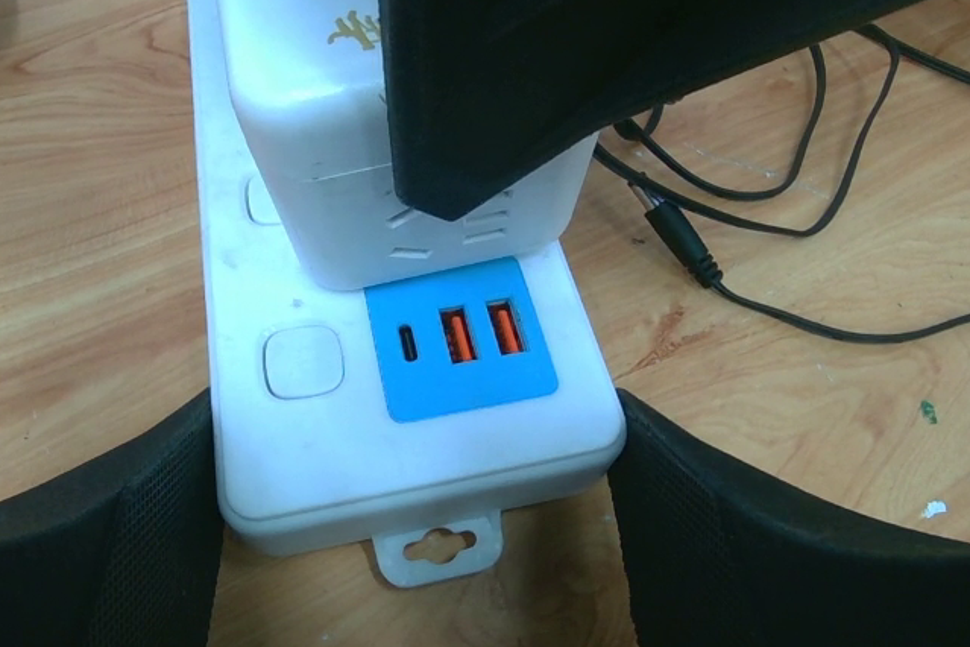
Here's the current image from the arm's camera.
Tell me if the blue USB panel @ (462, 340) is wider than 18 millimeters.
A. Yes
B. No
A.
